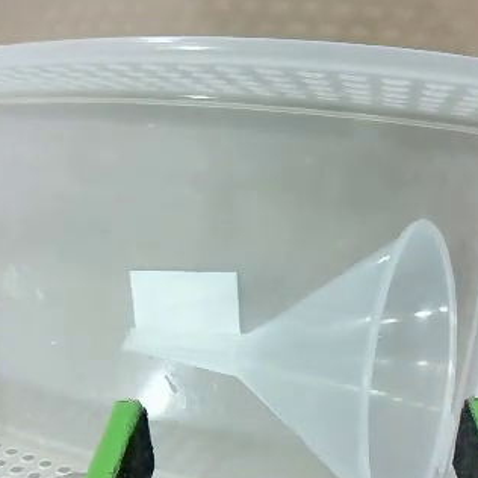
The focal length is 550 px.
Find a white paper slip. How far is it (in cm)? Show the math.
Position in the image: (185, 306)
Edge pixels: (185, 273), (185, 333)
Size in pixels = 333 - 273 = 60 px
Physical size ≈ 2.8 cm
Distance = focal length · physical size / size in pixels = 550 · 2.8 / 60 = 25.7 cm
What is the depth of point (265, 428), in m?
0.249
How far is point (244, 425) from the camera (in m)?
0.250
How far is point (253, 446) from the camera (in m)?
0.252
